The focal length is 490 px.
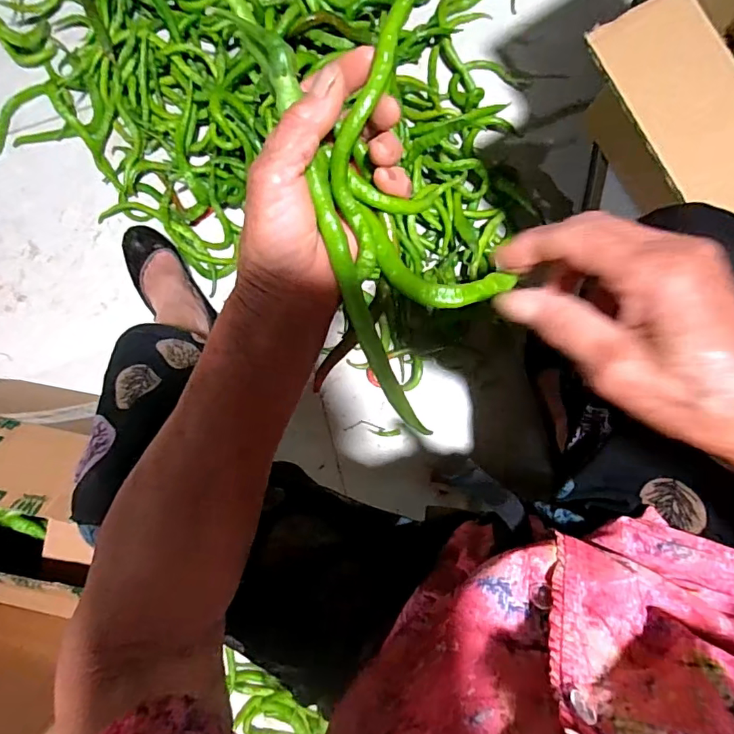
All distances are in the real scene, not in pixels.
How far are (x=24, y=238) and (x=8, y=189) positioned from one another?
0.085 metres

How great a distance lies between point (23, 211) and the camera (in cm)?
77.2

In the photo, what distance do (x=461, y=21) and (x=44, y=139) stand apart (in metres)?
0.667

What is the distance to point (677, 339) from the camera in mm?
197

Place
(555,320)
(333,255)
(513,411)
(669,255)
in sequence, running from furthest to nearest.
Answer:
(513,411) → (333,255) → (555,320) → (669,255)

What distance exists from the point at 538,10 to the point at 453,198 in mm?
326

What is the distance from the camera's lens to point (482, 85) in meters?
0.710

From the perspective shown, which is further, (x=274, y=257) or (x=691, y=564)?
(x=691, y=564)

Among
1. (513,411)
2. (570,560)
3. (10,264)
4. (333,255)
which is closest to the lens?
(333,255)

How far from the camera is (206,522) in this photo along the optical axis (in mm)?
274

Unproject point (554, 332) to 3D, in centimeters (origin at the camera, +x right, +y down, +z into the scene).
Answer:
(8.8, -1.6, 23.0)

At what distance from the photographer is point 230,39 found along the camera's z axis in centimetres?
72.7

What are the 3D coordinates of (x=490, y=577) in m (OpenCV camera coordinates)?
(0.081, 0.138, 0.320)

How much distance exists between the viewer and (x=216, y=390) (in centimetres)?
26.7

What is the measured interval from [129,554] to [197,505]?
41mm

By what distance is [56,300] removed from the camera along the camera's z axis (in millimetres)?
773

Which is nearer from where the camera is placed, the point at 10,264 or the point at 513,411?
the point at 513,411

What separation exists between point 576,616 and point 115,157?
0.850 m

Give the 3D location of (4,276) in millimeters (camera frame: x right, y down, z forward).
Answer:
(-575, -144, 775)

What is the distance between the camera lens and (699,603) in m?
0.335

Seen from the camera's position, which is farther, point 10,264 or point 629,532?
point 10,264

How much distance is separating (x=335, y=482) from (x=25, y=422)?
39.9cm

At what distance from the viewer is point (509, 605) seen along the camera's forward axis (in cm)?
30.9
